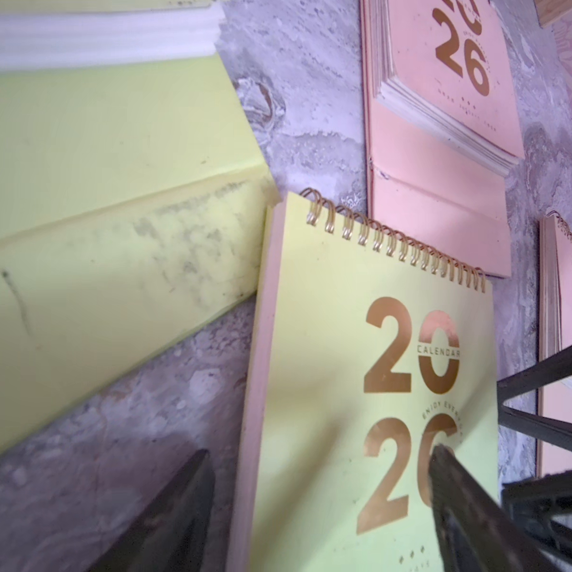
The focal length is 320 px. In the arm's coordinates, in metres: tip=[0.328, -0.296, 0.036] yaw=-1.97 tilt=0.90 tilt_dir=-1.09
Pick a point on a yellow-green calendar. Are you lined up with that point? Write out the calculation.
Yellow-green calendar: at (371, 382)
Where the gripper would land if lowered straight down: (307, 455)
Gap right in the image ≈ 0.030 m
Gap up in the image ≈ 0.019 m
Image right, in the arm's axes = (cos(yaw), sin(yaw)) = (cos(-1.97), sin(-1.97)) = (-0.389, -0.921)
Image up, in the arm's axes = (-sin(yaw), cos(yaw)) = (0.921, -0.389)
Move = gap right × image right + gap up × image up = 0.030 × (-0.389, -0.921) + 0.019 × (0.921, -0.389) = (0.006, -0.035) m
Target = tip + move = (0.328, -0.296) + (0.006, -0.035) = (0.334, -0.331) m
Distance to move = √(0.006² + (-0.035)²) = 0.036 m
Lined up (within 0.02 m)? 0.036 ≥ 0.02, so no
